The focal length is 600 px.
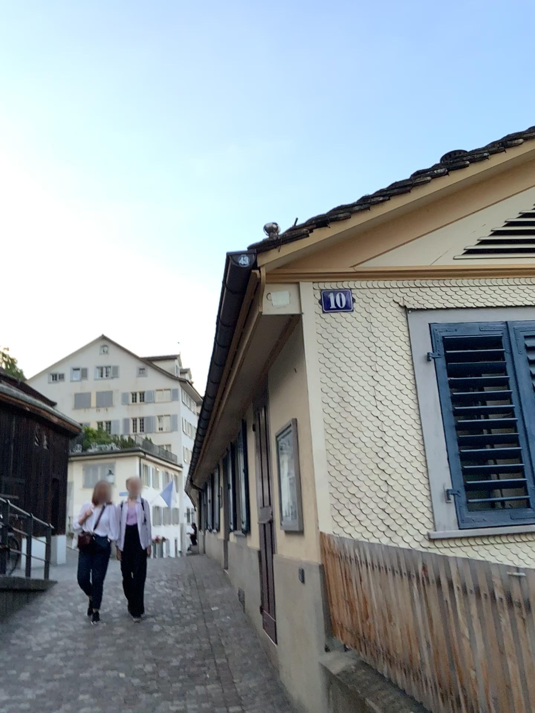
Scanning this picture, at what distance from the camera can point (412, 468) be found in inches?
140

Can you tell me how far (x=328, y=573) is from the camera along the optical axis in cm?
324

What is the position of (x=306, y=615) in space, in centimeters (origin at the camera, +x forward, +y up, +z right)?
(344, -154, 23)

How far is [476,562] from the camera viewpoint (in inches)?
68.7

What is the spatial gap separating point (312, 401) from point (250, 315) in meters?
0.89

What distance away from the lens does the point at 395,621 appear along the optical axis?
235 cm

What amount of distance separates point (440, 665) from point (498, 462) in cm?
200

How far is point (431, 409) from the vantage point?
3670 millimetres

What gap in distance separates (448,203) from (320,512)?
228cm

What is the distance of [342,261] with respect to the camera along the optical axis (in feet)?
12.9

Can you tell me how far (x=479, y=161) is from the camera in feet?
13.0

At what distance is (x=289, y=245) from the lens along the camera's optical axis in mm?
3736

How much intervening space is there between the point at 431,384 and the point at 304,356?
82cm

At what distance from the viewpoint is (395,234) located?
4.02 m

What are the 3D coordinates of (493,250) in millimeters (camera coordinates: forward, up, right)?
(3986, 658, 1520)

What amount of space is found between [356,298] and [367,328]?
8.8 inches

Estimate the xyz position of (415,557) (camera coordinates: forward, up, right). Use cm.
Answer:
(211, -74, 53)
